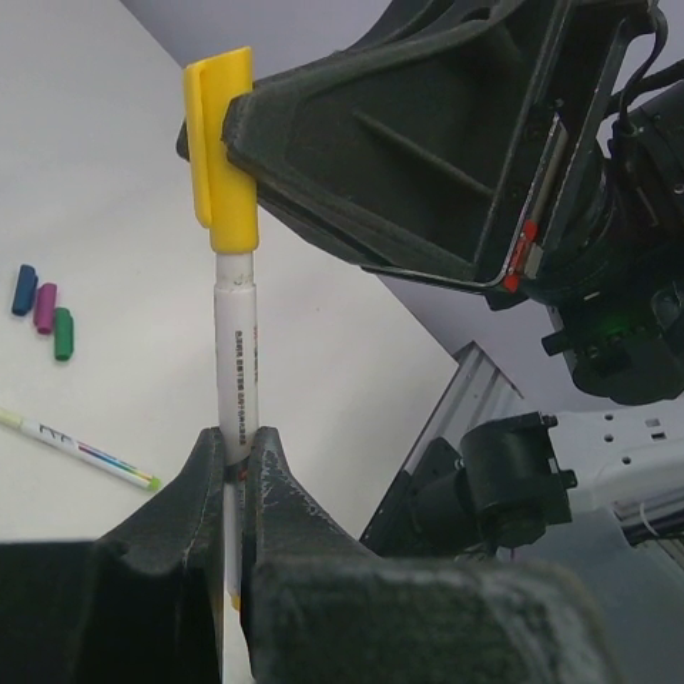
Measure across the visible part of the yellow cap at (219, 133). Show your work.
True size ≈ 3.9 cm
Endpoints: (217, 55), (224, 252)
Size in the image = √((224 − 217)² + (252 − 55)²) = 197 px
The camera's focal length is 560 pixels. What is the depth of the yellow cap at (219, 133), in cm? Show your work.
Distance = focal length × true size / size in the image = 560 × 3.9 / 197 = 11.1 cm
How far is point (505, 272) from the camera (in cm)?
14.7
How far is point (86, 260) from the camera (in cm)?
46.5
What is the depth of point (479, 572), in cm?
3.2
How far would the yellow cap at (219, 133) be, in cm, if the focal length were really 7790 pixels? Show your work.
Distance = focal length × true size / size in the image = 7790 × 3.9 / 197 = 154.2 cm
